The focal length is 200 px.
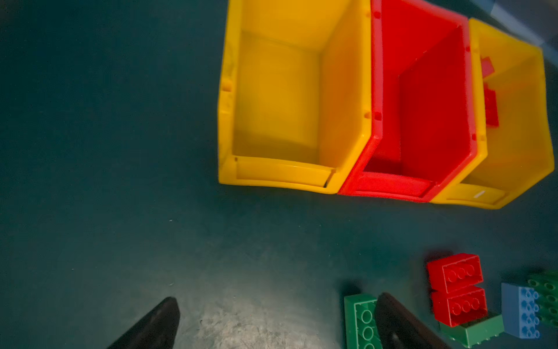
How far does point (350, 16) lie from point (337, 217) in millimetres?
191

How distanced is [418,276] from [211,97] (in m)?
0.328

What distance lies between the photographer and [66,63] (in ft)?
0.602

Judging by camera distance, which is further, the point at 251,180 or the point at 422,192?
the point at 422,192

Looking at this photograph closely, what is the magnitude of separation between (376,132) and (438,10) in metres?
0.154

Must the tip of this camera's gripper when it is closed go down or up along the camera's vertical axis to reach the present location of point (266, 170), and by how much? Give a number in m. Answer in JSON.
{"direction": "up", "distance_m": 0.061}

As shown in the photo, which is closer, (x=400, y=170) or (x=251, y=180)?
(x=251, y=180)

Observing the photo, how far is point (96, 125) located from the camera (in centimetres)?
18.4

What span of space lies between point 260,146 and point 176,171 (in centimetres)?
8.9

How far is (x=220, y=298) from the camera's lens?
0.640 ft

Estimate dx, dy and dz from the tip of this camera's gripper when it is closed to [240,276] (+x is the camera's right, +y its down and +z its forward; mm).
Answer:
(-36, 38, 108)

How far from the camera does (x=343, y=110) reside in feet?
0.591

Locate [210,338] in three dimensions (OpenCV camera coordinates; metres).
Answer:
(-0.064, 0.141, 0.190)

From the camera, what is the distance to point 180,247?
7.51 inches

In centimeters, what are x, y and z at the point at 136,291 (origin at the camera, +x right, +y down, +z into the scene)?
(-12.9, 9.3, 17.9)

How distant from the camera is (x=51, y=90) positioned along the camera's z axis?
7.03 inches

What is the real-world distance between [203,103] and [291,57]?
0.118 m

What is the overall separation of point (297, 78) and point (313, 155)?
0.296 feet

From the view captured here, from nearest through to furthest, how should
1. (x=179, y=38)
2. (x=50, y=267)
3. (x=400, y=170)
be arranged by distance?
1. (x=50, y=267)
2. (x=179, y=38)
3. (x=400, y=170)

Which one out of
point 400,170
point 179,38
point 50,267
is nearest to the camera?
point 50,267

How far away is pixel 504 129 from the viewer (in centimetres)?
24.3

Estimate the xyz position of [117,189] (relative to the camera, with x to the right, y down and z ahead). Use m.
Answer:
(-0.150, 0.005, 0.183)

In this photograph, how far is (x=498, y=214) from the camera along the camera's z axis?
299 millimetres

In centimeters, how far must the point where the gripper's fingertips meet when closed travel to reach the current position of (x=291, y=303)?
13.8

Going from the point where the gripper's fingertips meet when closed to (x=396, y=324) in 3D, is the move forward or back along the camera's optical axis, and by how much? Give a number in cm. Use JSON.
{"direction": "back", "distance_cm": 1.8}

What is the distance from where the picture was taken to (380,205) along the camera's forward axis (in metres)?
0.249

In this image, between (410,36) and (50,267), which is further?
(410,36)
